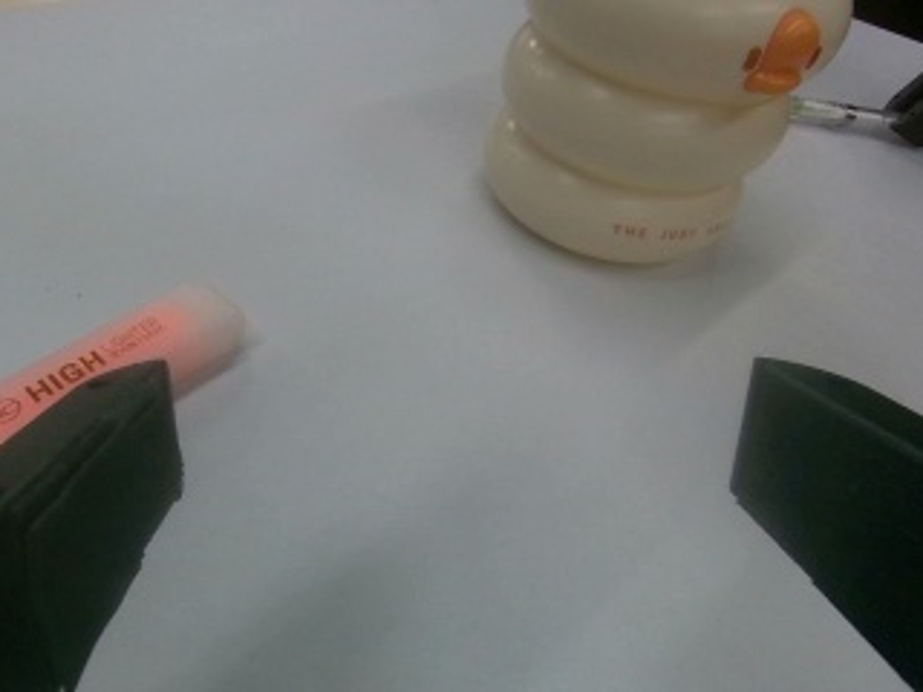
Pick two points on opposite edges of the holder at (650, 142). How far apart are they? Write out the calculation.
Physical size ≈ 9.9 cm
Edges: (491, 131), (785, 131)
Size in the image = 785 - 491 = 294 px
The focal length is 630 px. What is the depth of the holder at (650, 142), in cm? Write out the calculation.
Distance from the camera = focal length × physical size / size in the image = 630 × 9.9 / 294 = 21.2 cm
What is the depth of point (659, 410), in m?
0.189
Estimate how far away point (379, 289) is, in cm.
21.1
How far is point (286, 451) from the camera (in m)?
0.164
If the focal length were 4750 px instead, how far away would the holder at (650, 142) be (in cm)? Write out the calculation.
Distance from the camera = focal length × physical size / size in the image = 4750 × 9.9 / 294 = 159.9 cm
